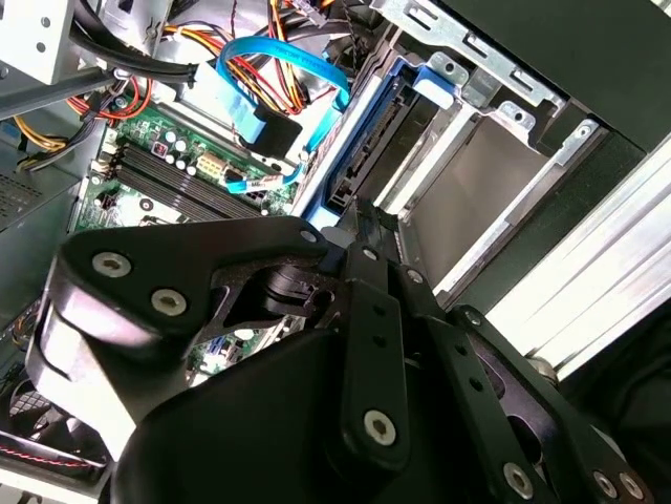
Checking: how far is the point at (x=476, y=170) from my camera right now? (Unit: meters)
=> Approximately 0.282 m.
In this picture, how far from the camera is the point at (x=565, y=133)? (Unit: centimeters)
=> Approximately 16.6 cm.
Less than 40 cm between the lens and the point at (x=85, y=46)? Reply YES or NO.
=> YES.
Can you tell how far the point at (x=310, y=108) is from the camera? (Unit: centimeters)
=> Approximately 31.9 cm.
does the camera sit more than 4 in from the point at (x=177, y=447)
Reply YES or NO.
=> NO.
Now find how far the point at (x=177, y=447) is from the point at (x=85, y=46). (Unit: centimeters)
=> Approximately 22.7 cm.
